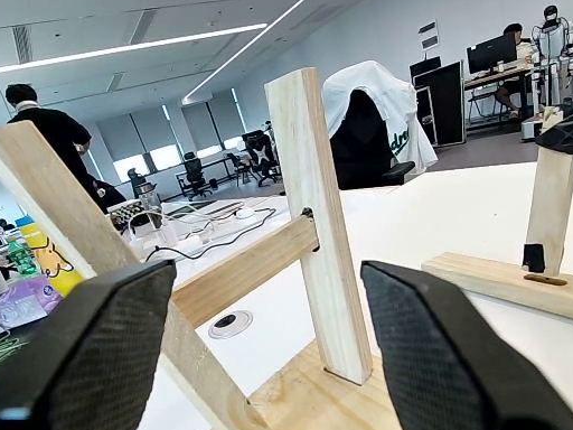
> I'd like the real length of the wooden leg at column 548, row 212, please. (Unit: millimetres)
Roughly 103 millimetres.
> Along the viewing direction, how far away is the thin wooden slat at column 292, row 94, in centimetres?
Estimated at 21.7 centimetres.
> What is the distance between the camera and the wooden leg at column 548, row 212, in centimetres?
27.8 centimetres from the camera.
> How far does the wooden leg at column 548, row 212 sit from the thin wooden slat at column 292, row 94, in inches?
Around 9.2 inches, point to point.
